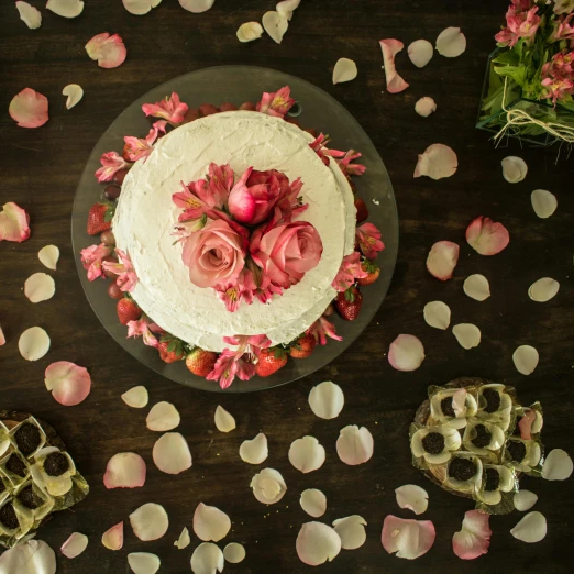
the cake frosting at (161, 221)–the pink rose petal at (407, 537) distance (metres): 0.459
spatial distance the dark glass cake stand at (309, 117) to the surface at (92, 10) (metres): 0.277
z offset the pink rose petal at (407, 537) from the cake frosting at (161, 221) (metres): 0.196
